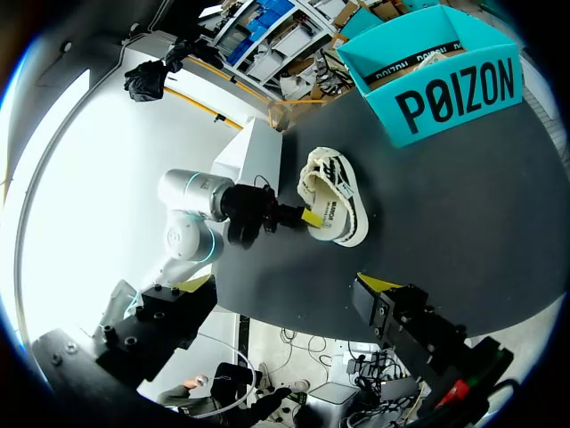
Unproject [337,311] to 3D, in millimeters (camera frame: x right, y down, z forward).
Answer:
(100, 195, 322)

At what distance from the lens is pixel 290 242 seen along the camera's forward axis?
1.601 ft

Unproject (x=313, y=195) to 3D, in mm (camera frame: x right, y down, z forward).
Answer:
(56, -33, 373)

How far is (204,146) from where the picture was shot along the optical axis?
178.9 centimetres

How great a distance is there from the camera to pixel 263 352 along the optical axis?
137.7 cm

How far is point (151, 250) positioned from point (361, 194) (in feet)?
5.23

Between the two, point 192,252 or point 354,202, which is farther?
point 192,252

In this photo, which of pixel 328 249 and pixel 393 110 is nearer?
pixel 393 110

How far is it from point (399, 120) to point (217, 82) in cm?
226.5

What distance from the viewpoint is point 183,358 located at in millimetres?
1112

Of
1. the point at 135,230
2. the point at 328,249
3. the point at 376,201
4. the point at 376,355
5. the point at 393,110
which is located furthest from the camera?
the point at 135,230

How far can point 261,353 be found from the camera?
1386 mm

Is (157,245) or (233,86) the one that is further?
(233,86)

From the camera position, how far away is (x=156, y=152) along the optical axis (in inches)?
55.41

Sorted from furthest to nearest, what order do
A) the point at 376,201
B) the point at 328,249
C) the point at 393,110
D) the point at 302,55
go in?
the point at 302,55, the point at 328,249, the point at 376,201, the point at 393,110

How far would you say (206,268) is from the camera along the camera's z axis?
4.140 feet

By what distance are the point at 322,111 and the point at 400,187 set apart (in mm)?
407

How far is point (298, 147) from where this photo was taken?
23.92 inches

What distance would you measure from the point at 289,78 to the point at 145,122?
6.031 ft

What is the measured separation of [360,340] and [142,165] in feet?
6.18

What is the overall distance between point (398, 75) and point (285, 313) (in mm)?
714

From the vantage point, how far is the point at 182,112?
1.63m

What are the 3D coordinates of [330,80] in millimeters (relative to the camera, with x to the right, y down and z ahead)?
(429, -1258, 1438)
